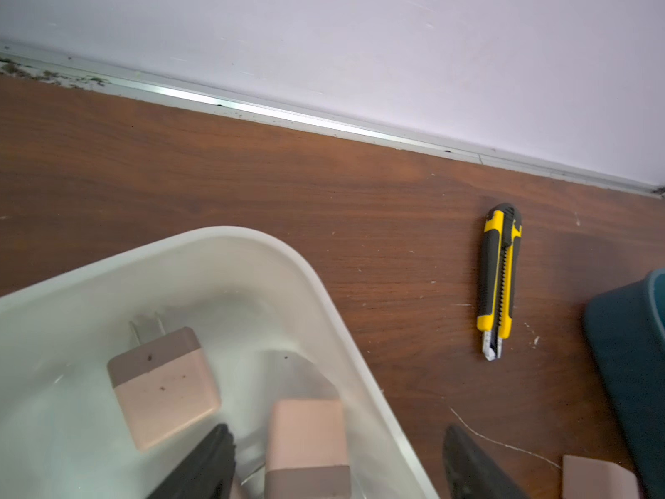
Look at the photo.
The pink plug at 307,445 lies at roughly 0.14 metres from the camera.
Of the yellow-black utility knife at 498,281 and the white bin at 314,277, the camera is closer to the white bin.
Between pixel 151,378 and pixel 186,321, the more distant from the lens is pixel 186,321.
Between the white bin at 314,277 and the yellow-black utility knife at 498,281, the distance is 0.21 metres.
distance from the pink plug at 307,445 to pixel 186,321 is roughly 0.10 metres
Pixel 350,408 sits 0.15 metres from the camera.
